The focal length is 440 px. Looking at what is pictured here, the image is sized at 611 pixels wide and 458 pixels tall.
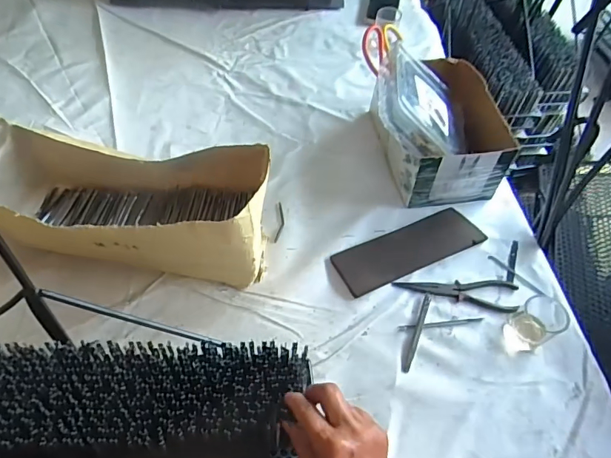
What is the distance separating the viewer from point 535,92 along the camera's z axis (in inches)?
48.58

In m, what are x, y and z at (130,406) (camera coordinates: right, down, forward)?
(-0.183, 0.186, 0.439)

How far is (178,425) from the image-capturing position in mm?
436

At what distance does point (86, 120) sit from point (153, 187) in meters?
0.306

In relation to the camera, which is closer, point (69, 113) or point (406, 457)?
point (406, 457)

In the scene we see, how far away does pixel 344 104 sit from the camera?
1.002 metres

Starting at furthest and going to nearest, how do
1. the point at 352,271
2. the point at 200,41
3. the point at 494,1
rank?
1. the point at 494,1
2. the point at 200,41
3. the point at 352,271

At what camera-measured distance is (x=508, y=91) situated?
124.5cm

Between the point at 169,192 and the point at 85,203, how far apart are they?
6.28 inches

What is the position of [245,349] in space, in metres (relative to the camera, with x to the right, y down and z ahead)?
(-0.070, 0.139, 0.501)

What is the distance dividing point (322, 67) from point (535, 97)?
57.0cm

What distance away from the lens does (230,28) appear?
1158 mm

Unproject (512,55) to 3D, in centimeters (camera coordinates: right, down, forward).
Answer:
(56.8, -48.2, 132.6)

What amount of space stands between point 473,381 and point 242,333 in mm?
334

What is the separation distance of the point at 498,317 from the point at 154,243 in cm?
53.3

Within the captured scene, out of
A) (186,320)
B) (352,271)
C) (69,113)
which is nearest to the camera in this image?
(186,320)

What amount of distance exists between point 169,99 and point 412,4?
0.732 metres

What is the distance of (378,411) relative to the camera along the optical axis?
2.007ft

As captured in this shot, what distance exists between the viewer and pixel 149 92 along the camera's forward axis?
0.979 m

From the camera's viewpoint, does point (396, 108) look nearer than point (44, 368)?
No

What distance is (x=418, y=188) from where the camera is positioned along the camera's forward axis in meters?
0.799

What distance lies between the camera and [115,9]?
3.792 feet

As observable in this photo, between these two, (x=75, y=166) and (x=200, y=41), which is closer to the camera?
(x=75, y=166)
